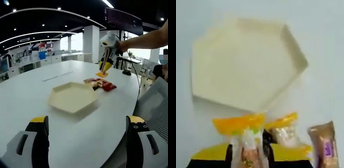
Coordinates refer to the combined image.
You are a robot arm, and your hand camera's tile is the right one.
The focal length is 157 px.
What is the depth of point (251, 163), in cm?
12.0
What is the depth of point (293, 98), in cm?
26.0
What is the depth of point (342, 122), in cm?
22.7
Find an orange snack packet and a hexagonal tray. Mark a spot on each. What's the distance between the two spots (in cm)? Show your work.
Orange snack packet: at (240, 123), depth ≈ 14.5 cm
Hexagonal tray: at (245, 62), depth ≈ 30.0 cm
Difference across the image ≈ 7.3 cm
Depth difference = 30.0 − 14.5 = 15.5 cm
Total distance = √(difference across the image² + depth difference²) = √(7.3² + 15.5²) = 17.1 cm
